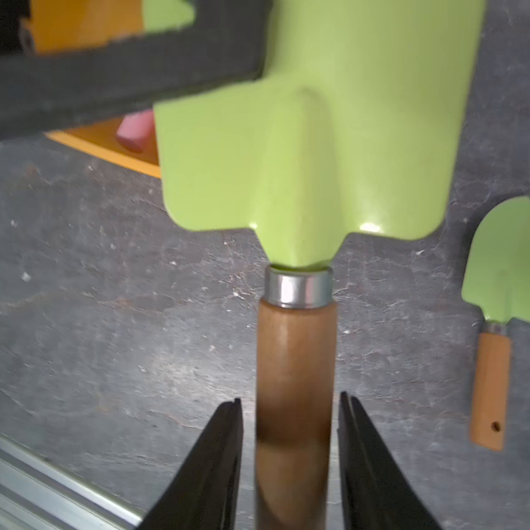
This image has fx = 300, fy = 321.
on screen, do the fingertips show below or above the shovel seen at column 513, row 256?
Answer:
Below
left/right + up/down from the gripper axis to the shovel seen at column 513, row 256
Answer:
Right: 7.7 inches and down: 1.0 inches
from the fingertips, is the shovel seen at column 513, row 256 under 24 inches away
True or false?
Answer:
True
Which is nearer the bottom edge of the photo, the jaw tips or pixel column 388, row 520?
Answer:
Pixel column 388, row 520
